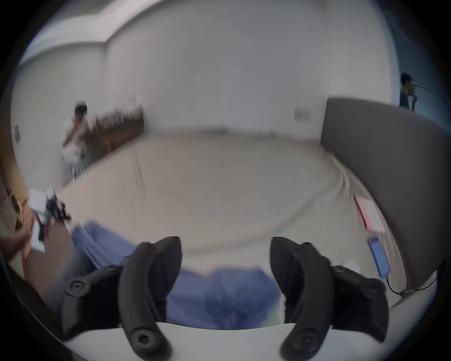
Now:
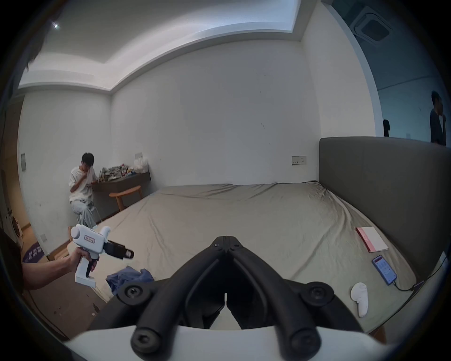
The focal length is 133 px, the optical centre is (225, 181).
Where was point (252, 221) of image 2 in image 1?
[239, 163]
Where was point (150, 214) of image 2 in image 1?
[136, 156]
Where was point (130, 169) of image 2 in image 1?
[122, 115]
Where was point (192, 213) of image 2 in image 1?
[178, 153]
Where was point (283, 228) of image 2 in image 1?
[272, 175]
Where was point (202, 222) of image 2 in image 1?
[185, 161]
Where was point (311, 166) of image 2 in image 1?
[314, 124]
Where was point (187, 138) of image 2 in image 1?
[183, 80]
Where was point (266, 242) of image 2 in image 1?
[250, 186]
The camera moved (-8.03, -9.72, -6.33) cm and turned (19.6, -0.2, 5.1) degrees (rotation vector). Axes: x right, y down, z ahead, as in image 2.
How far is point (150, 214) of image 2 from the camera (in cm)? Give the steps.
In image 1: (136, 156)
Lens distortion: too large to triangulate
Estimated depth: about 95.2 cm
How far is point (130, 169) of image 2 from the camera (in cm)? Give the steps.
In image 1: (122, 115)
Lens distortion: too large to triangulate
Estimated depth: about 173.7 cm
